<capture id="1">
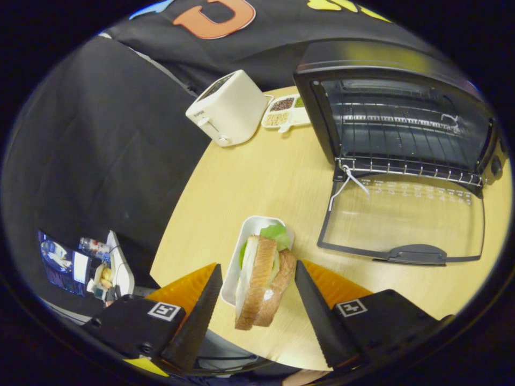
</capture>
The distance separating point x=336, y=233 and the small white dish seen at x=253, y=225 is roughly thirteen centimetres.
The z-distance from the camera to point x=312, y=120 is nineteen centimetres.
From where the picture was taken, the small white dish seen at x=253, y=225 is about twenty-seven centimetres away.
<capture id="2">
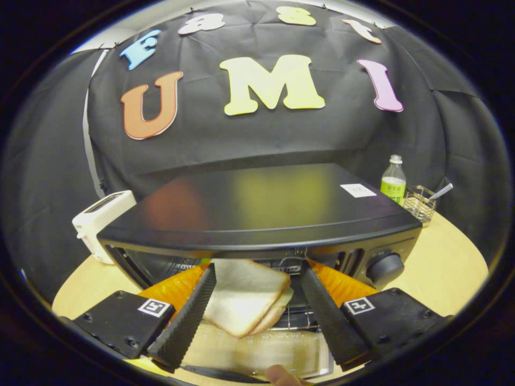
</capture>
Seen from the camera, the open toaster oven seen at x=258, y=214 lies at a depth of fourteen centimetres.
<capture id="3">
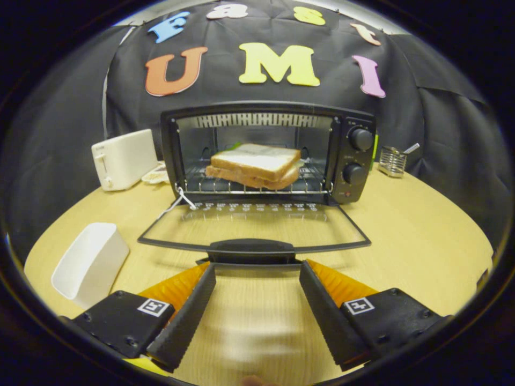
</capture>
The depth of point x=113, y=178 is thirty-four centimetres.
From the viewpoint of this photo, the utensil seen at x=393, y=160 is forty-three centimetres away.
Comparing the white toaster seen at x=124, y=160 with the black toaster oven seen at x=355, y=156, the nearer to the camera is the black toaster oven.
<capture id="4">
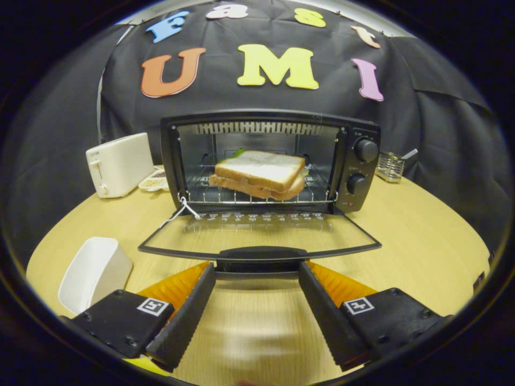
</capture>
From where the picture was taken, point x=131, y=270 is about sixteen centimetres away.
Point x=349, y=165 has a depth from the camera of twenty-four centimetres.
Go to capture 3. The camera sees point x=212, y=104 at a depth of twenty-one centimetres.
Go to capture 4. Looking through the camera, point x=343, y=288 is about eight centimetres away.
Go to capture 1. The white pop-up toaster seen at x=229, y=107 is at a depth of thirty-three centimetres.
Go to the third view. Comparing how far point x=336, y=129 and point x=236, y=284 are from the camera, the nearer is point x=236, y=284.
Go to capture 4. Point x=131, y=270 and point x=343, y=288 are twenty-four centimetres apart.
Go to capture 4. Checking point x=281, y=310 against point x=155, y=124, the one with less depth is point x=281, y=310.
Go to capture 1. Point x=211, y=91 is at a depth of thirty-seven centimetres.
